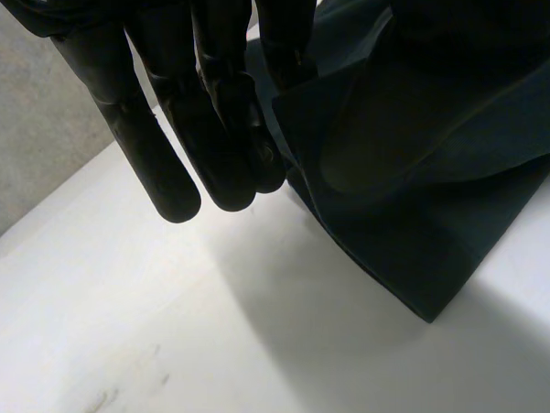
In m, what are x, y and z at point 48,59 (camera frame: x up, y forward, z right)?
(0.245, 0.598, -0.380)

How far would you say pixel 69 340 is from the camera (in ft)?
0.90

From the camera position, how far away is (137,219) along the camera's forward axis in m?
0.36

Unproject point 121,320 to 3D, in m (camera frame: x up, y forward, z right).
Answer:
(-0.083, 0.256, -0.111)

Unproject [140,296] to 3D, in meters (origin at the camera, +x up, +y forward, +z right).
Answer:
(-0.067, 0.265, -0.101)

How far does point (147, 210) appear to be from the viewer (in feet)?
1.19

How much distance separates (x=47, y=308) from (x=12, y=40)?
47.7 centimetres

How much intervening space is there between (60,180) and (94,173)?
137 millimetres

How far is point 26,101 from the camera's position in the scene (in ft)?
1.99

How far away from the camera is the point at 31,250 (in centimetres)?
48.5

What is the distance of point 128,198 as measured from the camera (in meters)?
0.41

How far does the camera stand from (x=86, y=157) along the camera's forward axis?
0.68m

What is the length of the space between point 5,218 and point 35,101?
228mm

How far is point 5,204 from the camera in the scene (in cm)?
65.4

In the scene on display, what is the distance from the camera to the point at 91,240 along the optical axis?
38.8 centimetres
